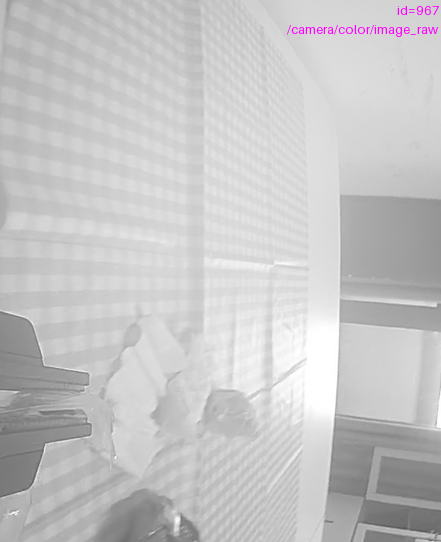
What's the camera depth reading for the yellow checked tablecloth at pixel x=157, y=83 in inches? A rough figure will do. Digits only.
17

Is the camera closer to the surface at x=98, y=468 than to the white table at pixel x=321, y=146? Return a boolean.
True

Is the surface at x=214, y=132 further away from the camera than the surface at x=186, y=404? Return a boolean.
True

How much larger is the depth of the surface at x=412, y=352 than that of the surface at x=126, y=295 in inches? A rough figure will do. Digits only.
126

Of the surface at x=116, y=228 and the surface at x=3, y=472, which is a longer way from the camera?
surface at x=116, y=228

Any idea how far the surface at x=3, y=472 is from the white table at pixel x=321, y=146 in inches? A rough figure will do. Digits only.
45

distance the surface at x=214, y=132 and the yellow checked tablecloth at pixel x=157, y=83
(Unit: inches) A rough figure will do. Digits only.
5

